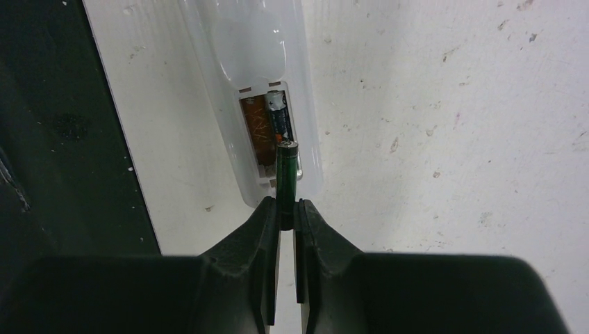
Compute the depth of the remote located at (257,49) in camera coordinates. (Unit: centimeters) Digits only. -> 12
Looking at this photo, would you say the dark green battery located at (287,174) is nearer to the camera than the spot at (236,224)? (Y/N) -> Y
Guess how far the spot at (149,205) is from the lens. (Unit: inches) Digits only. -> 7
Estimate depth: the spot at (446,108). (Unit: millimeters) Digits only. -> 179
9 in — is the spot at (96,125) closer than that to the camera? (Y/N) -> Y
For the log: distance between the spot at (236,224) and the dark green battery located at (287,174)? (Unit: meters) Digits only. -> 0.09
